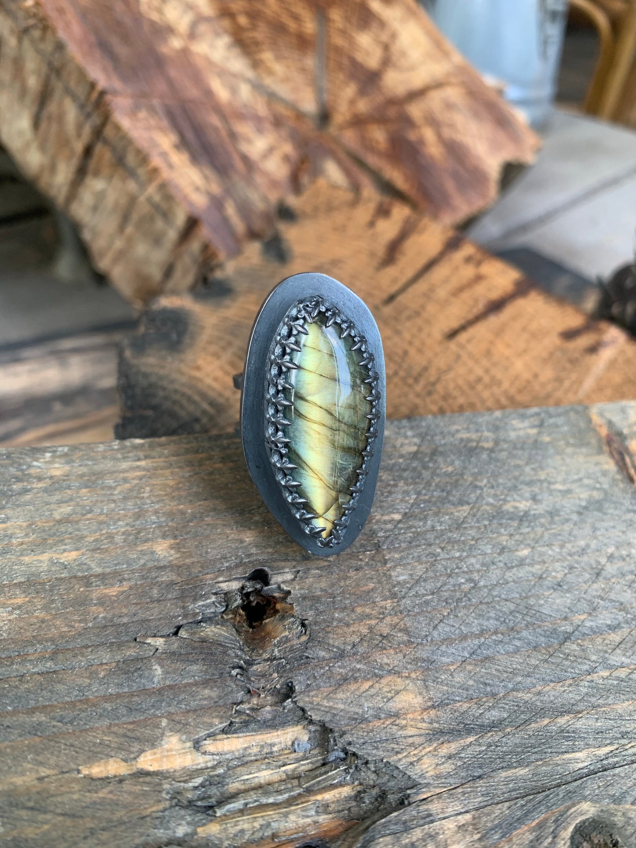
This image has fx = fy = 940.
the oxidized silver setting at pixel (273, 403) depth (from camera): 12.6cm
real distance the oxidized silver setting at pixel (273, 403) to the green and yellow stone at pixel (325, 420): 0.9cm
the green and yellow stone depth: 13.1cm
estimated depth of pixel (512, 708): 11.5cm
